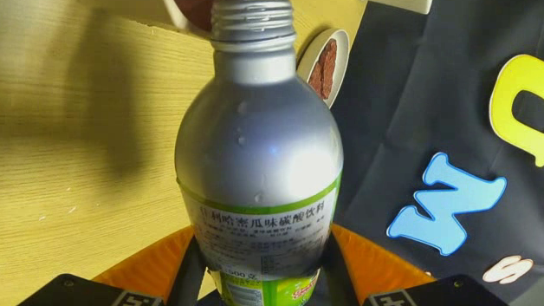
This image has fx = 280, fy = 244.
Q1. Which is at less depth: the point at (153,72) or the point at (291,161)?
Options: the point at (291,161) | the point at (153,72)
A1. the point at (291,161)

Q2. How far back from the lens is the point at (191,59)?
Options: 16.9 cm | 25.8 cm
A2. 25.8 cm

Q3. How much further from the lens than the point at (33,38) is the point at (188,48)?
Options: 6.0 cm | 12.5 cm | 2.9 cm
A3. 12.5 cm

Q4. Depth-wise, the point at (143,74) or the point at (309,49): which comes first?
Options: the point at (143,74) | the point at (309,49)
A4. the point at (143,74)

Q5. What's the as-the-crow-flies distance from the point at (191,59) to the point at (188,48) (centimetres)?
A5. 1.4 cm.

